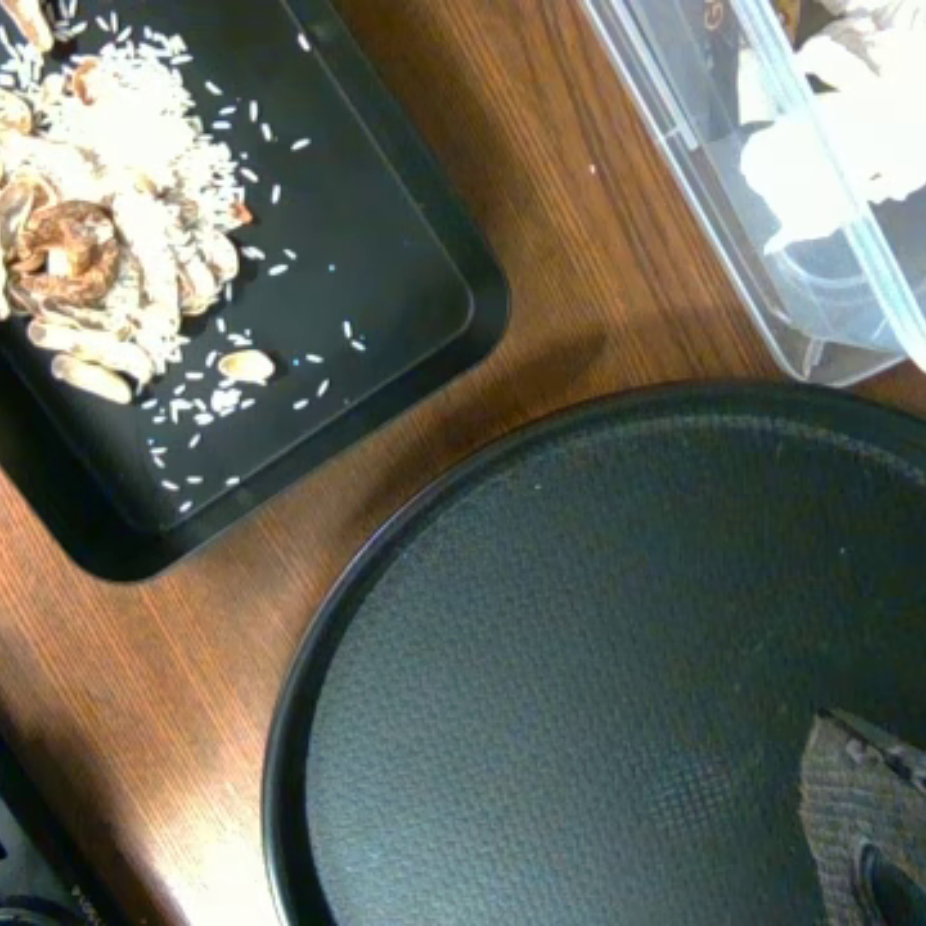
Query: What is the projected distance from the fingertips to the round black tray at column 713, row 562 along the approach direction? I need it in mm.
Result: 220 millimeters.
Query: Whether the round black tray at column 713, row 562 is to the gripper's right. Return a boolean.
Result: True
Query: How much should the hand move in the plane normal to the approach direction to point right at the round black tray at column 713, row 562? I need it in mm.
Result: 128 millimeters to the right; 114 millimeters down.
